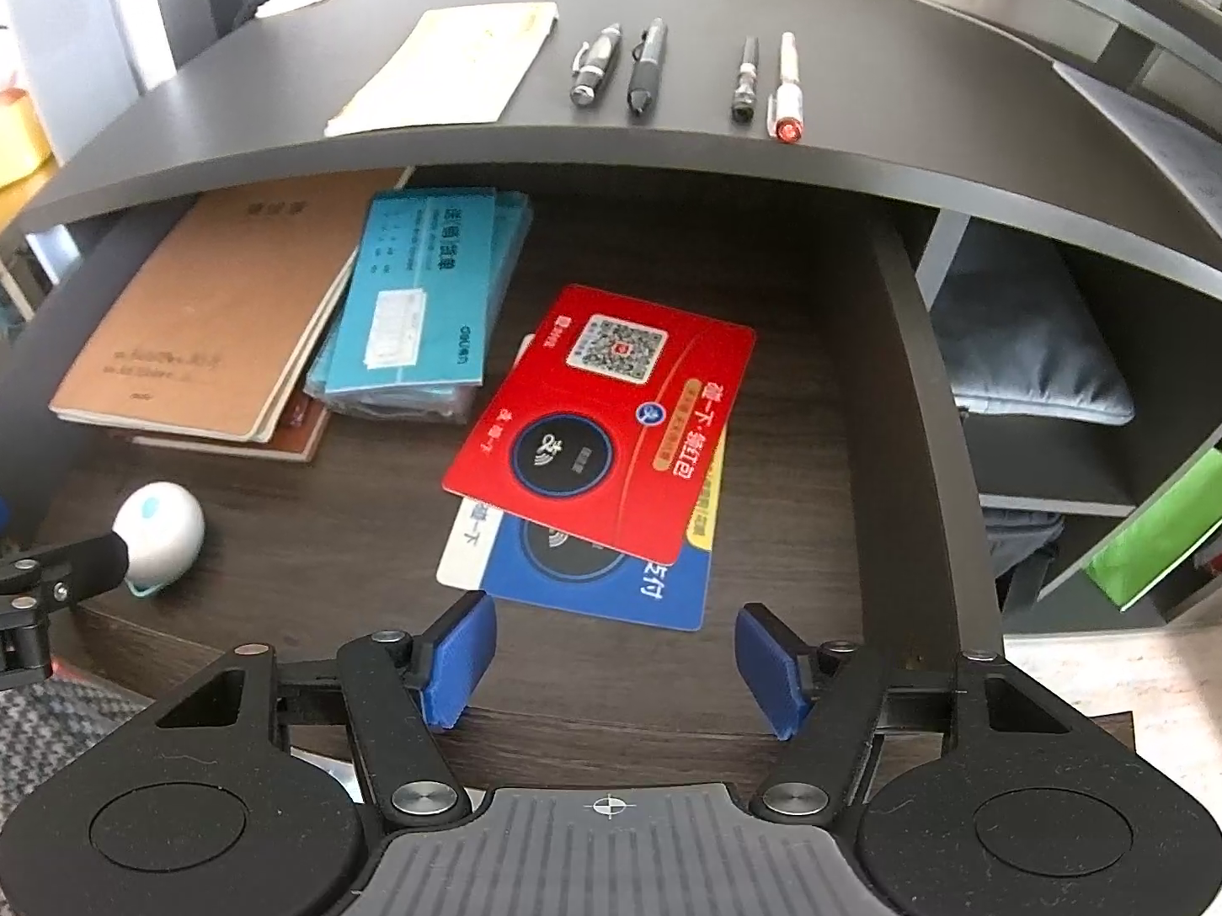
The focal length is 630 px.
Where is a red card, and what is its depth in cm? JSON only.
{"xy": [595, 439], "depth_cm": 34.8}
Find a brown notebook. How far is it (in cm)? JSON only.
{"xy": [203, 347], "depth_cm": 32.9}
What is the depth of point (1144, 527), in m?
0.646
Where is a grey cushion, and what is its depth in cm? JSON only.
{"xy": [1021, 343], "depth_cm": 50.3}
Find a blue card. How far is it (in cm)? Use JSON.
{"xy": [498, 552], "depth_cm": 31.2}
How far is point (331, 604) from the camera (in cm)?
29.6
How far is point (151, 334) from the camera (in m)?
0.335
